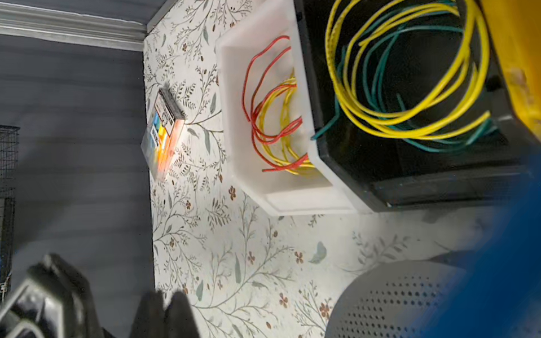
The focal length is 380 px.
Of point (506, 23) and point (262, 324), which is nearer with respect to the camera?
point (506, 23)

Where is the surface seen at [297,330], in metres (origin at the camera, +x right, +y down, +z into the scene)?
(0.020, 0.153, 0.451)

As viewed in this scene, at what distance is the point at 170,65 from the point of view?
668 mm

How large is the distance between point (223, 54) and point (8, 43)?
522 mm

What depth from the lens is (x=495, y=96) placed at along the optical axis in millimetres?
217

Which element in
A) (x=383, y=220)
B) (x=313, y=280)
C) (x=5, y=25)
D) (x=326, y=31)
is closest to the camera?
(x=326, y=31)

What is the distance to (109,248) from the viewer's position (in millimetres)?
730

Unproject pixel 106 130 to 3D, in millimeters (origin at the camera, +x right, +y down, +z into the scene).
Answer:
(-340, -71, 743)

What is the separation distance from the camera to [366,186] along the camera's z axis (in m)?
0.313

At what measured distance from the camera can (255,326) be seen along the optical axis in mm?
505

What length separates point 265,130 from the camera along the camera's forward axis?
1.369 feet

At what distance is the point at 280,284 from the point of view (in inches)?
18.42

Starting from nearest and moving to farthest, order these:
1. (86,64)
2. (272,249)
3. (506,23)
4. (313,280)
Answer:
1. (506,23)
2. (313,280)
3. (272,249)
4. (86,64)

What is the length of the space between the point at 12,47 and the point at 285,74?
57.0 centimetres

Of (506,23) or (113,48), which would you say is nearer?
(506,23)

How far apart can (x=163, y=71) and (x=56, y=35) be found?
0.812ft

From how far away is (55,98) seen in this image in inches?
26.67

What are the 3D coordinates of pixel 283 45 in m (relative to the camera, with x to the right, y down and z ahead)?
(0.012, -0.119, 0.395)

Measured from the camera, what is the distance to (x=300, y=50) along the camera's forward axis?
310mm

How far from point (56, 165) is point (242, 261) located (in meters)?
0.415

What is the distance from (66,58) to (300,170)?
575mm

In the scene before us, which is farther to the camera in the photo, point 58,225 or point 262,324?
point 58,225

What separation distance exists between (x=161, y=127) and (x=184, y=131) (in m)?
0.060
